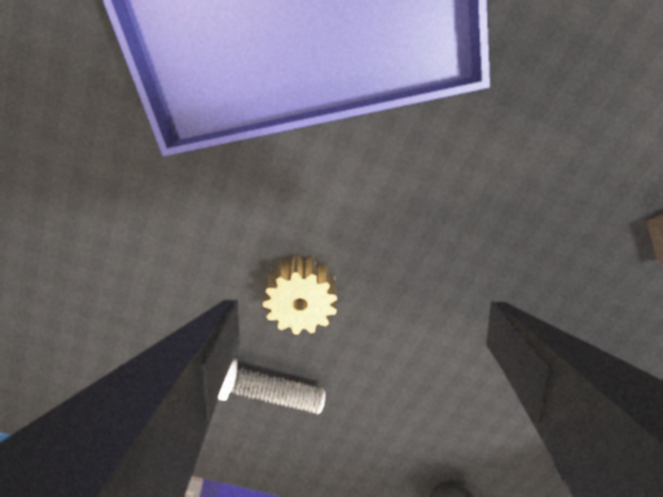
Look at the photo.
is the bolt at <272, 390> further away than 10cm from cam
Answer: Yes.
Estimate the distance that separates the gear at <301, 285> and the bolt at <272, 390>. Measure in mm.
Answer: The gear at <301, 285> and the bolt at <272, 390> are 79mm apart.
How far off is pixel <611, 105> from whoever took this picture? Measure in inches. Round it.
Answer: The z-distance from the camera to pixel <611, 105> is 9in.
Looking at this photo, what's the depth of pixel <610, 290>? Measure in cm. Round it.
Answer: The estimated depth of pixel <610, 290> from the camera is 27cm.
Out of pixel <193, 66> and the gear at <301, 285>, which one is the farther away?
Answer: Given pixel <193, 66> and the gear at <301, 285>, the farther one from the lens is the gear at <301, 285>.
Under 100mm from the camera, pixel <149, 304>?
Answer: No.
